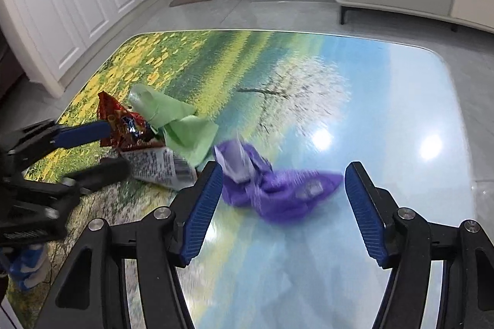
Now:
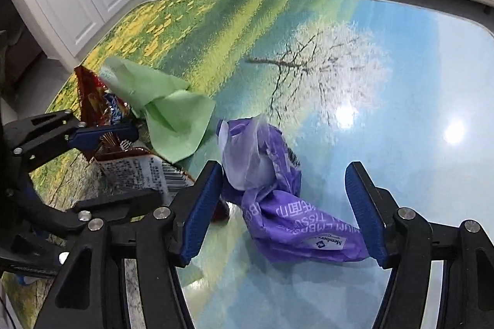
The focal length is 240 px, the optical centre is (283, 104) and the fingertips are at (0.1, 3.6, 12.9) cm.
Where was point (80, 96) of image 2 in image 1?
[98, 117]
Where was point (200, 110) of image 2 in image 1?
[206, 131]
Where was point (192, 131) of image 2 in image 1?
[198, 147]
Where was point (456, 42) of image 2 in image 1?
[405, 67]
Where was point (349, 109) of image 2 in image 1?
[318, 123]
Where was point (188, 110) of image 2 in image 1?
[196, 131]
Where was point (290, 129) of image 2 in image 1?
[275, 139]
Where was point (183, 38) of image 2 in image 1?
[182, 70]
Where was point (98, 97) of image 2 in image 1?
[117, 119]
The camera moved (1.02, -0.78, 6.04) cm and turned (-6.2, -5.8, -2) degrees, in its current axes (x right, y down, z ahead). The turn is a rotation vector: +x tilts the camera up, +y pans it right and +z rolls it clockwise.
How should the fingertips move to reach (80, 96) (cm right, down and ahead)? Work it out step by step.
Match in image 1: (98, 117)
Lens distortion: too large to triangulate
Estimated depth: about 16.1 cm
Right of the camera: about -18.7 cm
Down from the camera: about -0.7 cm
From the fingertips = (right, down, depth) - fingertips = (-18.7, -0.7, 16.1) - (0.1, 3.6, 12.9) = (-18.8, -4.3, 3.2) cm
Between the fingers? no
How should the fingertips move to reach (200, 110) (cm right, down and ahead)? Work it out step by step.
Match in image 1: (206, 131)
Lens distortion: small
Corrected for the turn = (206, 131) rotated by (6.2, 5.8, 2) degrees = (232, 102)
Disparity in x = 232 - 200 = 32 px
Pixels from centre = 232 - 283 = -51 px
Depth = (focal length * move right - pixels from centre * move ahead) / disparity = (240 * 1.02 - (-51) * 6.04) / 32 = (244.8 - (-308.04)) / 32 = 552.84 / 32 = 17.3 cm
Right of the camera: about -6.2 cm
Down from the camera: about 0.5 cm
From the fingertips = (right, down, depth) - fingertips = (-6.2, 0.5, 17.3) - (0.1, 3.6, 12.9) = (-6.3, -3.1, 4.4) cm
Between the fingers? no
